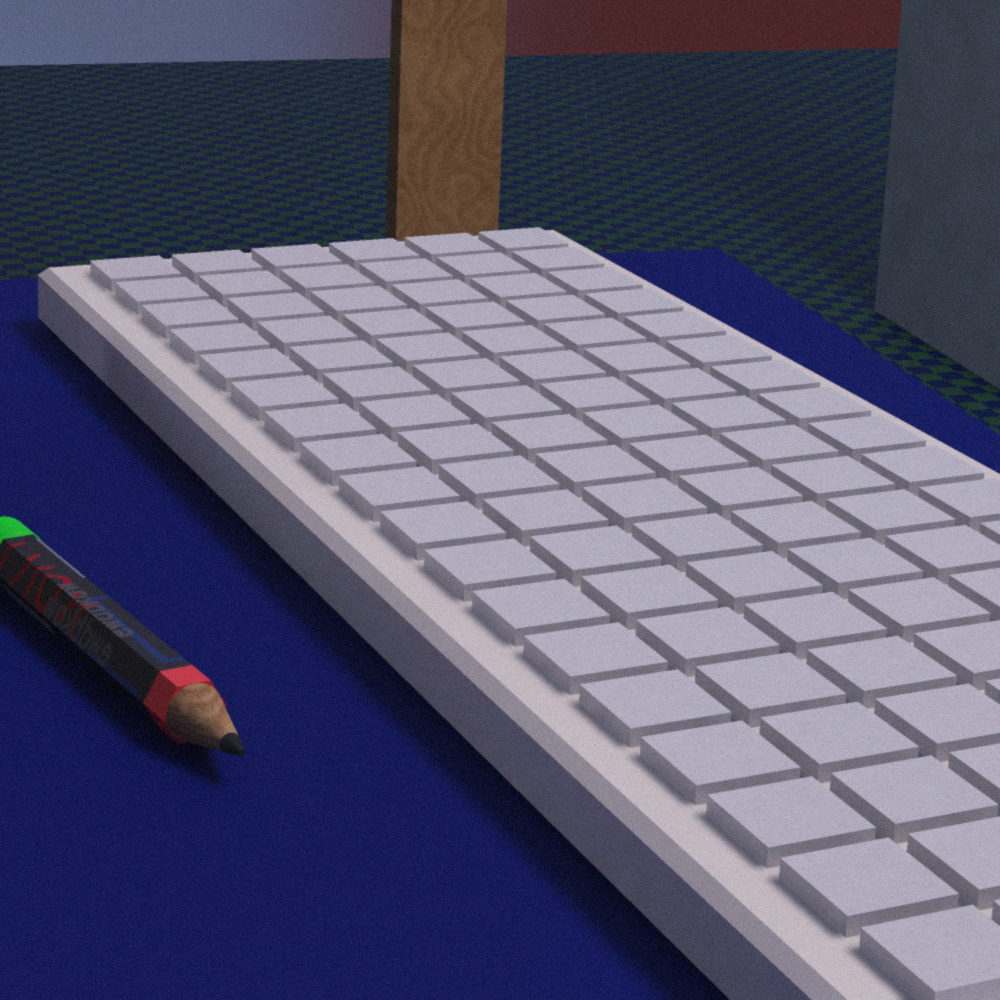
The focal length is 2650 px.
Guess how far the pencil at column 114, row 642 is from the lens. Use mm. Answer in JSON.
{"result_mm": 409}
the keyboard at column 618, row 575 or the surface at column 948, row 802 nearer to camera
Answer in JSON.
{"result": "surface at column 948, row 802"}
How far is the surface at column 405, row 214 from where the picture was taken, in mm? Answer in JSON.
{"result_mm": 2145}
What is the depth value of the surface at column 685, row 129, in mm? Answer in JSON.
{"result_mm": 4429}
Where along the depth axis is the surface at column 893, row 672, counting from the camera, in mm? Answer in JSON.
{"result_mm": 390}
